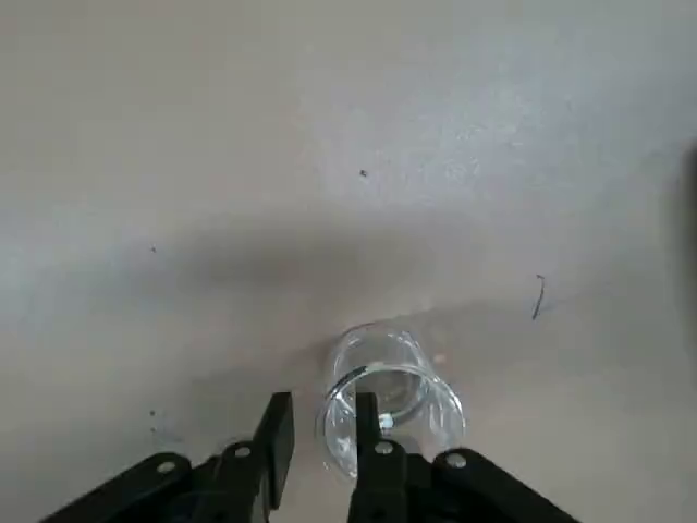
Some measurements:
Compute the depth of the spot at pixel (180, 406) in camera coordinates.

about 20.4 cm

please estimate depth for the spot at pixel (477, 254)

about 18.9 cm

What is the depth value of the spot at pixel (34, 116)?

about 18.7 cm

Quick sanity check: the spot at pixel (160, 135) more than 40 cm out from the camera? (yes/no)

no

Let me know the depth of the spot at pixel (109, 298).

about 19.8 cm

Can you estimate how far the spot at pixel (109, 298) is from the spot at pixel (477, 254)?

about 17.2 cm

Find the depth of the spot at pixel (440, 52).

about 17.8 cm

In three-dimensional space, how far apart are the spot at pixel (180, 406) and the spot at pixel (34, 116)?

about 14.9 cm

